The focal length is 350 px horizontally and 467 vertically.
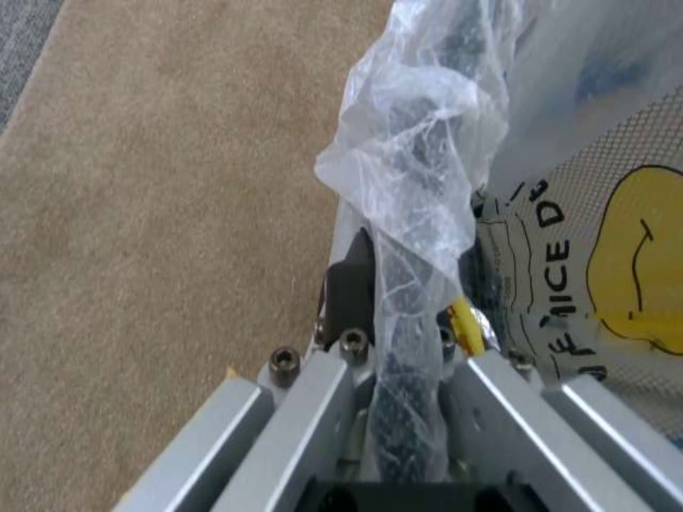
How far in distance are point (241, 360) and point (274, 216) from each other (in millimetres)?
135

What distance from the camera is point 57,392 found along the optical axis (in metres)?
0.334

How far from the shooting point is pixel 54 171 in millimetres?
404

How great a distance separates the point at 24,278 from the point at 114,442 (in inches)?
6.67

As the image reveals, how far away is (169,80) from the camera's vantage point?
0.475 metres

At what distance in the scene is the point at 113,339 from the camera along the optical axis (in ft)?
1.167

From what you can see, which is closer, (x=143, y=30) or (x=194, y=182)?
(x=194, y=182)

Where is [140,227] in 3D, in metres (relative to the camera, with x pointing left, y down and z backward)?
(0.230, -0.027, -0.396)

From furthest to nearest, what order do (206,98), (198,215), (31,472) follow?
(206,98), (198,215), (31,472)

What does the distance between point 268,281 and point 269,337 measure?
49mm

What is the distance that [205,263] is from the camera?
394 mm

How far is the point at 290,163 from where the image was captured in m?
0.452

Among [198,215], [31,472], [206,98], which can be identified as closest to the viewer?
[31,472]

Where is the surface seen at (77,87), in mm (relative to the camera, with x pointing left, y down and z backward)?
(343, -168, -446)

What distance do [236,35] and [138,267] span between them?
30.6cm

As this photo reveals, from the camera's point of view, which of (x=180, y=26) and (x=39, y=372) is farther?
(x=180, y=26)

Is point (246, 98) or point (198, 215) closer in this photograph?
point (198, 215)

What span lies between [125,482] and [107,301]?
0.457 ft

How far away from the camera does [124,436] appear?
1.084 feet

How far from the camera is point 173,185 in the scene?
419mm

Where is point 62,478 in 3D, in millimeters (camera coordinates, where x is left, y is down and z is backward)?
(255, 151, -313)

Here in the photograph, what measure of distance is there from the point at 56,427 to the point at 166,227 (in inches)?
7.05

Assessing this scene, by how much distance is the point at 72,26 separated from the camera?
48.1 cm
